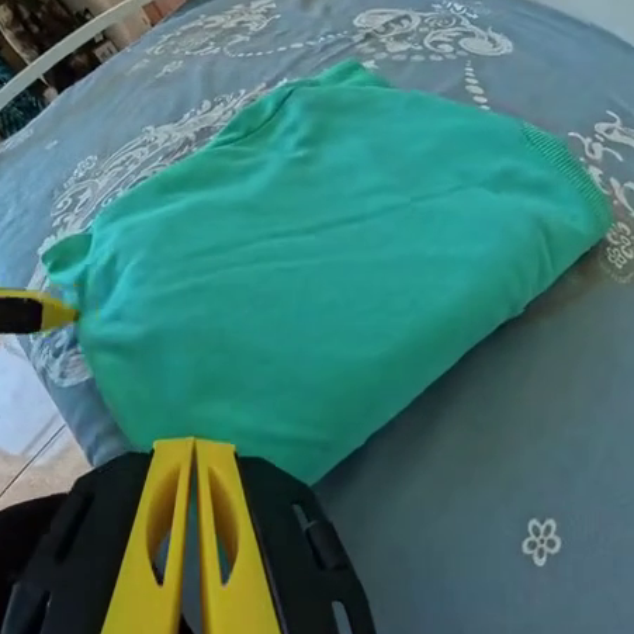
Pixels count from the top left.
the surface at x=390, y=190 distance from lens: 12.7 in.
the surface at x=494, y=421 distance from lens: 9.7 in.
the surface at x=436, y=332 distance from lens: 9.6 in.
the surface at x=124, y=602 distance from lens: 2.0 in.
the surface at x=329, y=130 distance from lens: 14.4 in.
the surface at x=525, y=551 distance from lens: 7.7 in.
